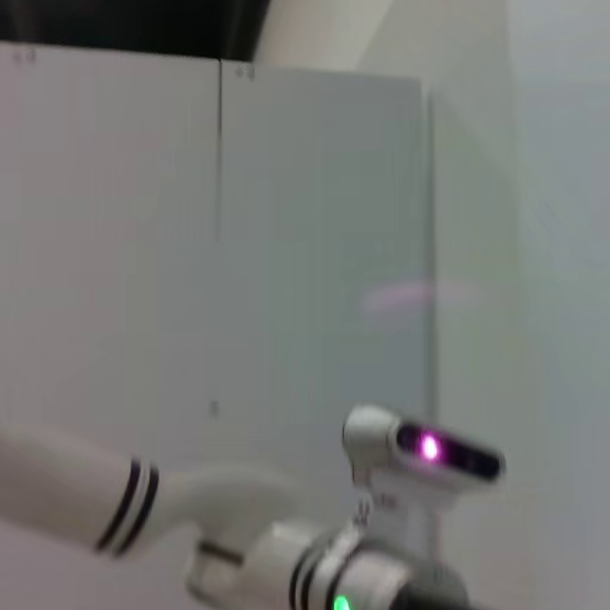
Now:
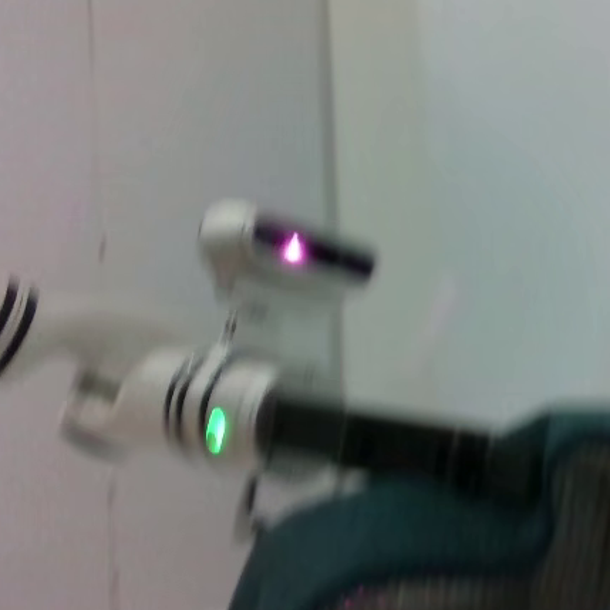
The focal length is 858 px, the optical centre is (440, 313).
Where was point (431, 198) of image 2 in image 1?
[525, 383]
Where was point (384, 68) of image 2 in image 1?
[482, 257]
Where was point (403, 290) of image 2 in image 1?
hidden
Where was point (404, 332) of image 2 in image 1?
[494, 515]
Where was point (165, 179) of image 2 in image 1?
[272, 354]
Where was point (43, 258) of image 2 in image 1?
[153, 426]
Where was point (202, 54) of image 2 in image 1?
[314, 241]
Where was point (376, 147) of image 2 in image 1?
[471, 329]
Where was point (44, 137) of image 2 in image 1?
[166, 314]
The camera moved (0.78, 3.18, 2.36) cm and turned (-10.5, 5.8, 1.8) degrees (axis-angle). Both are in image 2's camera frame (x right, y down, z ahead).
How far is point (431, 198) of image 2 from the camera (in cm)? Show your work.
Match in image 1: (525, 383)
Lens distortion: small
Without the rotation = (525, 383) rotated by (10.5, -5.8, -1.8) degrees = (437, 224)
Parallax in y = 224 − 198 = 26 px
Pixels from centre = 224 − 313 = -89 px
Depth = (focal length × move down − pixels from centre × move ahead) / parallax = (858 × 3.18 − (-89) × 2.36) / 26 = (2728.44 − (-210.04)) / 26 = 2938.48 / 26 = 113.0 cm
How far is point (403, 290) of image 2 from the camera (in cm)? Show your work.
Match in image 1: hidden, so can't triangulate
Depth ≈ 124.1 cm
